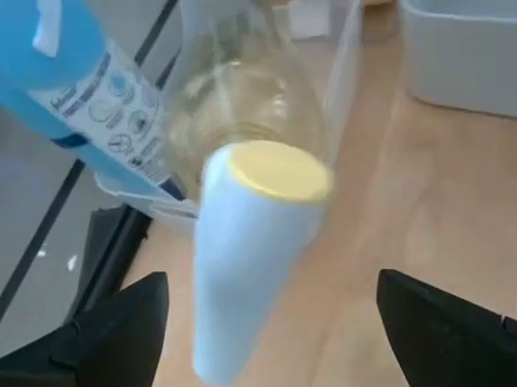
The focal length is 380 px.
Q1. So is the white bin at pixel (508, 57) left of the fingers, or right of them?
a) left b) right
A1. b

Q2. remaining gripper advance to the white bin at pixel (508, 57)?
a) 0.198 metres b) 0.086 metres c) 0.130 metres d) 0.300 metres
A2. c

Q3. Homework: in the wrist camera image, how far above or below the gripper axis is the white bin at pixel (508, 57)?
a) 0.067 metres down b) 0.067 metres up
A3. b

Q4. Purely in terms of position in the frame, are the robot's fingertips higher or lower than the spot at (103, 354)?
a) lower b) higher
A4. b

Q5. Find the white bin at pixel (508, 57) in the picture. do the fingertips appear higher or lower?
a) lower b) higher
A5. a

